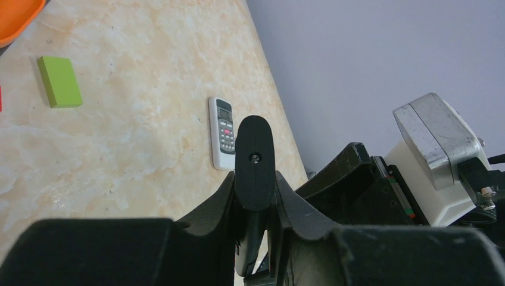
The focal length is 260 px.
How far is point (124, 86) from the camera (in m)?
0.335
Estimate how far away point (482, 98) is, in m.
0.616
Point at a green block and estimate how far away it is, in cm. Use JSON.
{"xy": [55, 67], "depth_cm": 25.9}
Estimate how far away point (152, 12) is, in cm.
40.7
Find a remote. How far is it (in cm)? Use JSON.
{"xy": [220, 107], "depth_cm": 47.7}
